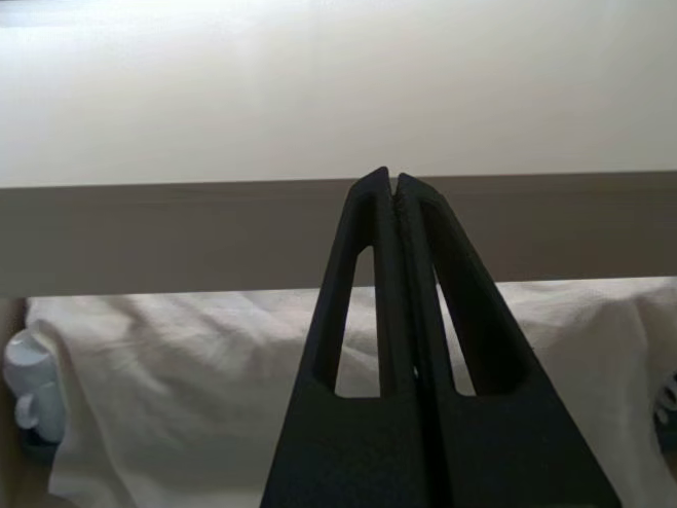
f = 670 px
Question: Is it the case that the spot at [111, 81] lies farther from the camera than the spot at [229, 395]?
Answer: No.

Question: Is it the case that the spot at [186, 477] lies farther from the camera than the spot at [547, 59]?
Answer: Yes.

Question: Is it the case that the spot at [589, 310] lies farther from the camera than the spot at [281, 175]?
Answer: Yes.

